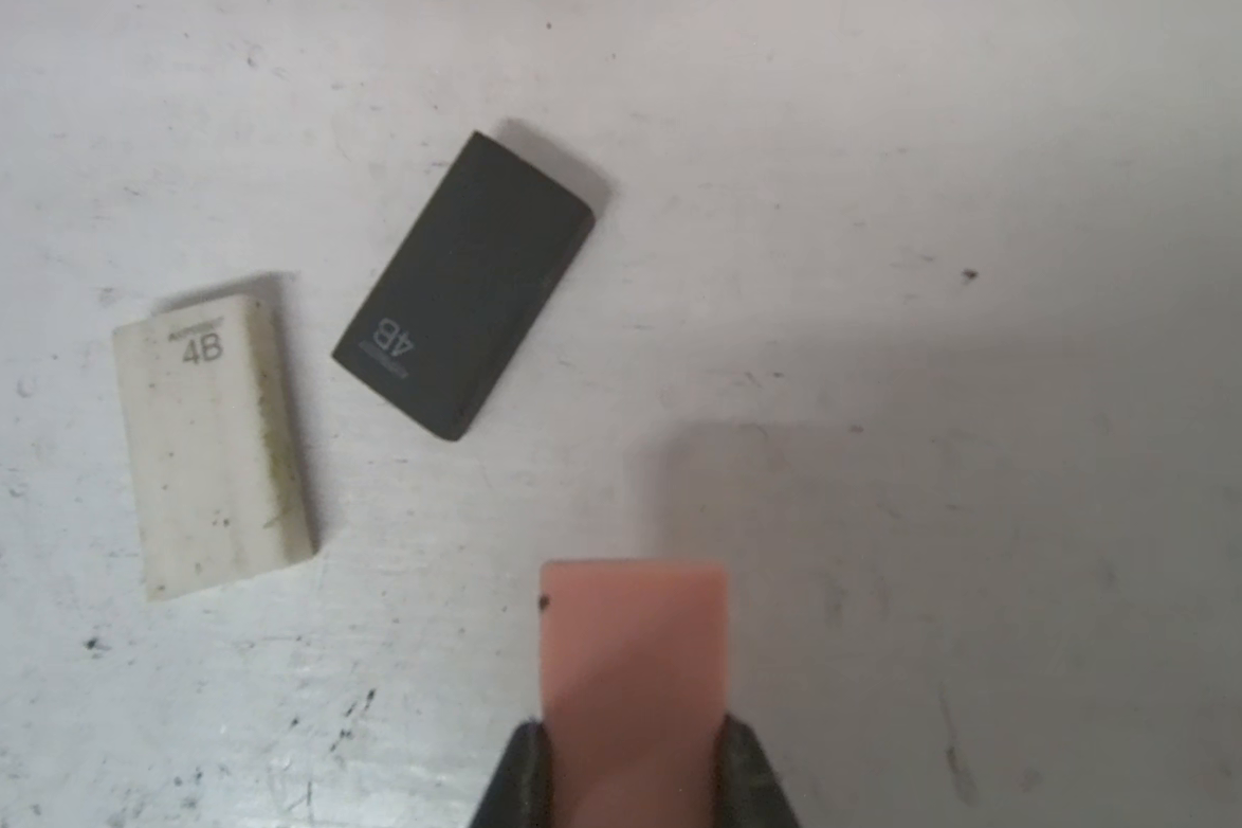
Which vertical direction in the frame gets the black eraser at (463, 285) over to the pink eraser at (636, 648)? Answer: down
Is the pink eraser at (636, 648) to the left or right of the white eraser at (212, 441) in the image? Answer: right
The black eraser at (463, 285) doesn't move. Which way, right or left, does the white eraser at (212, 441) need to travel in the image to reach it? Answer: right
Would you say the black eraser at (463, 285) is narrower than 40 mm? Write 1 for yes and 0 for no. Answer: 1
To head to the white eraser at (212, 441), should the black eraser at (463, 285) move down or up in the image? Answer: down
